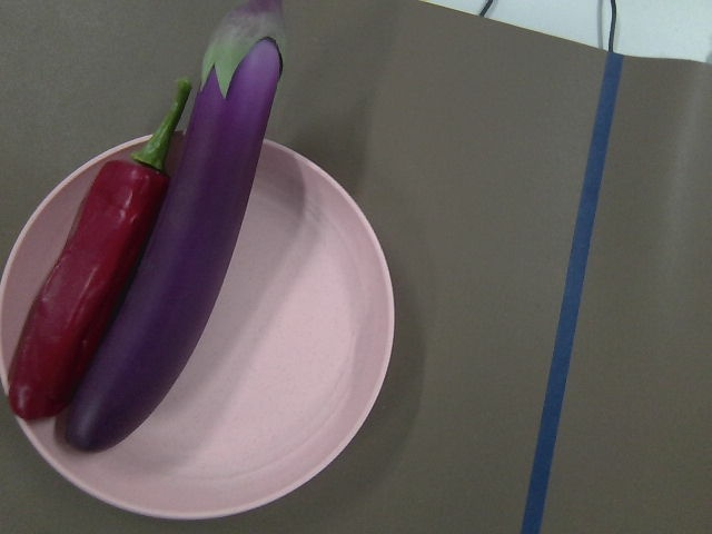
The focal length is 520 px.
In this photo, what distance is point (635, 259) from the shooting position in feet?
0.97

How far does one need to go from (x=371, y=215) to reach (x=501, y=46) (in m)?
0.13

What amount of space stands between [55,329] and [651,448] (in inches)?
12.34

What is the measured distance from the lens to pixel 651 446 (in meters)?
0.28

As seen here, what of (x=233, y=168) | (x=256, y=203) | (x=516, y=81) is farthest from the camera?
(x=516, y=81)

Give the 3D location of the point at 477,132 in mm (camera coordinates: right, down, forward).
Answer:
(72, -81, 306)

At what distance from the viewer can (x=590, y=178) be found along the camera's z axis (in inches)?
11.94

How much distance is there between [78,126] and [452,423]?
0.896ft

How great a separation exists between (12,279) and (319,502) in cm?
19.2

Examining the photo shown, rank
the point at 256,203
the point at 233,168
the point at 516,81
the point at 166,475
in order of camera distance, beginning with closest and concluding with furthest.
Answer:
1. the point at 233,168
2. the point at 166,475
3. the point at 256,203
4. the point at 516,81

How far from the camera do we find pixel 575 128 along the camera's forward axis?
308mm

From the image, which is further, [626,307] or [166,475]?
[626,307]

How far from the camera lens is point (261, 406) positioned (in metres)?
0.28

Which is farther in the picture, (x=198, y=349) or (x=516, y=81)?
(x=516, y=81)

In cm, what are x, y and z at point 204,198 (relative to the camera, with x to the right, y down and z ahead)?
(-6.9, -3.2, 23.6)

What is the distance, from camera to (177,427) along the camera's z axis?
0.27 m

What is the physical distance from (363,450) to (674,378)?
0.18 metres

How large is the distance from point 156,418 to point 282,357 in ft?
0.24

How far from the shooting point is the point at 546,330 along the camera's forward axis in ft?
0.95

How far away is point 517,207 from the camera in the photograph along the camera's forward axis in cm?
29.9

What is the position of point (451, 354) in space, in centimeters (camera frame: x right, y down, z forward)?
(5.3, 4.7, 28.5)

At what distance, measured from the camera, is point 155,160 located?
0.869 feet

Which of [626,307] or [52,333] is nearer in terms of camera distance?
[52,333]
